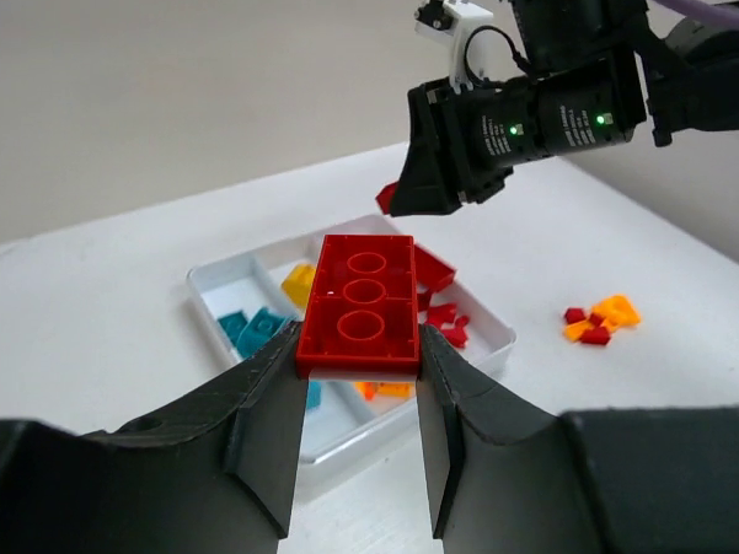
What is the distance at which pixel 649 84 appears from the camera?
0.899 ft

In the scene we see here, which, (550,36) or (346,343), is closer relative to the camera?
(346,343)

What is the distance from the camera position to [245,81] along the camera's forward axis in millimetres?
638

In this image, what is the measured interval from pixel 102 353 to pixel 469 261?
450 millimetres

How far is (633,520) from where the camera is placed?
0.029m

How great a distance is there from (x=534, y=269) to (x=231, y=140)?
0.458m

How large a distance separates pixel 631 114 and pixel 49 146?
591 mm

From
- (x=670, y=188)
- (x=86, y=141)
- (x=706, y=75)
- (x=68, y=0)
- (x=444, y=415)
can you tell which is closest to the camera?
(x=444, y=415)

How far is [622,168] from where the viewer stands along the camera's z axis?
86.1 centimetres

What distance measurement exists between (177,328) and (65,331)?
4.42 inches

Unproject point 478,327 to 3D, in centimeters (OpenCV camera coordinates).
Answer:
(12.5, 5.8, 54.8)

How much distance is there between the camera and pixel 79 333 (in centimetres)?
50.4

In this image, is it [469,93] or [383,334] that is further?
[469,93]

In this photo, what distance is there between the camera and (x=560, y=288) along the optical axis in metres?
0.631

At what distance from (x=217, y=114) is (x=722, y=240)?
797 millimetres

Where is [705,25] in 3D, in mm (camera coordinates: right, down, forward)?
(189, -142, 266)

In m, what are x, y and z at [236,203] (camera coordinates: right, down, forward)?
(-0.191, -0.106, 0.696)

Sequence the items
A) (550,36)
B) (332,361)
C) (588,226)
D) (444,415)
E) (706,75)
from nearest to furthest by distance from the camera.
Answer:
(444,415), (332,361), (706,75), (550,36), (588,226)

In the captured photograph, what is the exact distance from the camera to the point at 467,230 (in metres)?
0.707

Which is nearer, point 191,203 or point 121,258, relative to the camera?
point 121,258

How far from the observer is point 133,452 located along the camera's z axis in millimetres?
47

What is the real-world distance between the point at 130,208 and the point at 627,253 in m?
0.712

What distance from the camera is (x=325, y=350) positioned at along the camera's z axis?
0.126m
